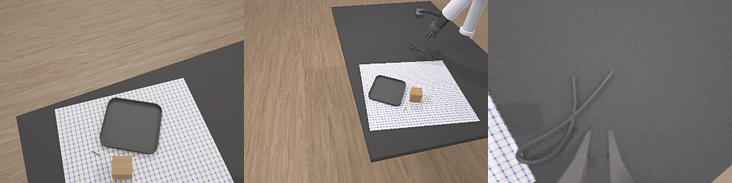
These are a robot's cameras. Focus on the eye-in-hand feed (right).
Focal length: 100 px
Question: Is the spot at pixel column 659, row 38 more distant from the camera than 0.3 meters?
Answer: No

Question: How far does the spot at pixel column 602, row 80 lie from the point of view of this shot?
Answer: 19.0 centimeters

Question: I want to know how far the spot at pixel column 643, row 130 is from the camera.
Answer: 22.2 centimeters

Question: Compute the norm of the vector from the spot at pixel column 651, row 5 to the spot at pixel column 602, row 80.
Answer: 18.0 centimeters

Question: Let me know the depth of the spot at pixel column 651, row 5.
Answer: 20.2 centimeters

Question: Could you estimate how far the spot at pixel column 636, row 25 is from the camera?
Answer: 19.8 centimeters

